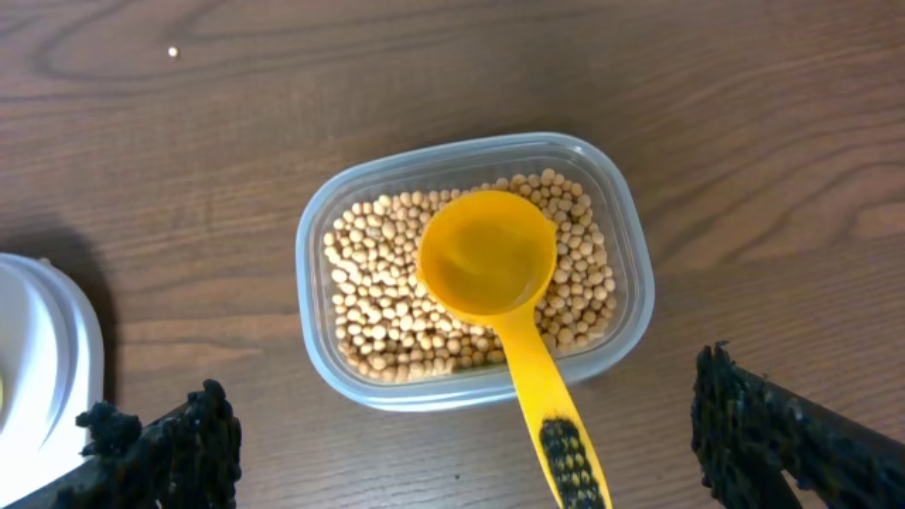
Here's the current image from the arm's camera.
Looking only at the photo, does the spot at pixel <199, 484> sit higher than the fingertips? No.
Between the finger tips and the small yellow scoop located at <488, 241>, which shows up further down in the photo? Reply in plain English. The finger tips are further down in the photo.
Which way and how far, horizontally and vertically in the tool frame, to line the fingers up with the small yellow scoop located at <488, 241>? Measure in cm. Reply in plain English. In the gripper frame, pointing the fingers straight at the small yellow scoop located at <488, 241> calls for a shift of 2.0 centimeters right and 2.1 centimeters down.
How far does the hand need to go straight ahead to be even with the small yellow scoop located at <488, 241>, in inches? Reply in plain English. The forward distance from the fingertips along the gripper's pointing direction to the small yellow scoop located at <488, 241> is 5.7 inches.
